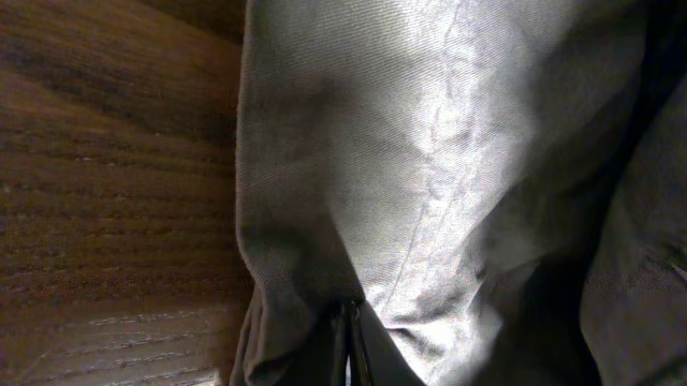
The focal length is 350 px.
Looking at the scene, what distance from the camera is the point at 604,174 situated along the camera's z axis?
0.152 meters

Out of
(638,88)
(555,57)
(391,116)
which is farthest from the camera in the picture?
(638,88)

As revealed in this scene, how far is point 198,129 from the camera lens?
68mm

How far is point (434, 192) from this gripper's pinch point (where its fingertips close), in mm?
47

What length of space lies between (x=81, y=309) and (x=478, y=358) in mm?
150

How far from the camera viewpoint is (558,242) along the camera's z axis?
0.156 m

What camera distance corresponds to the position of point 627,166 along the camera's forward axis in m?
0.149

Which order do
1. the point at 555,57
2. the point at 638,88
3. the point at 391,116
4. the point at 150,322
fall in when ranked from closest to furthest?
the point at 150,322, the point at 391,116, the point at 555,57, the point at 638,88

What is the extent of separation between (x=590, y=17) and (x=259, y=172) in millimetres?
127

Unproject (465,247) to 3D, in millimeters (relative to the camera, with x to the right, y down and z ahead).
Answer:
(43, 19, 126)

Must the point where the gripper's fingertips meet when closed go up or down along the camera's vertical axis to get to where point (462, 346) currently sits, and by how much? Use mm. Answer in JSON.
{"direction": "down", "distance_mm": 30}

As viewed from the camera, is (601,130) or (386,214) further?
(601,130)

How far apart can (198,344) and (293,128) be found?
0.175 feet

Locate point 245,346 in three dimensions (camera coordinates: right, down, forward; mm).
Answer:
(-24, 37, 85)

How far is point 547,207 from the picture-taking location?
0.478 feet

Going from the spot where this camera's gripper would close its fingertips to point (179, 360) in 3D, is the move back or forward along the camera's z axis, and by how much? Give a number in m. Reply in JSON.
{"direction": "back", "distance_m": 0.019}

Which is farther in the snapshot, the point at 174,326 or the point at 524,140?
the point at 524,140

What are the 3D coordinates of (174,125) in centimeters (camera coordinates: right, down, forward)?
(-3.2, -1.3, 6.5)

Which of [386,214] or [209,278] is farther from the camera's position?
[386,214]

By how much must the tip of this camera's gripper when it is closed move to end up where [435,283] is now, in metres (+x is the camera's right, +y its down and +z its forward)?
(0.033, -0.002, 0.027)

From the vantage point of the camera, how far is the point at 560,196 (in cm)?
14.8

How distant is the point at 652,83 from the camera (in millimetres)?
139

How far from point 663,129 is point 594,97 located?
0.105ft

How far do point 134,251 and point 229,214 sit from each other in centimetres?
1.9

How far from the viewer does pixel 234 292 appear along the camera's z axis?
80mm

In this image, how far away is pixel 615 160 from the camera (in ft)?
0.496
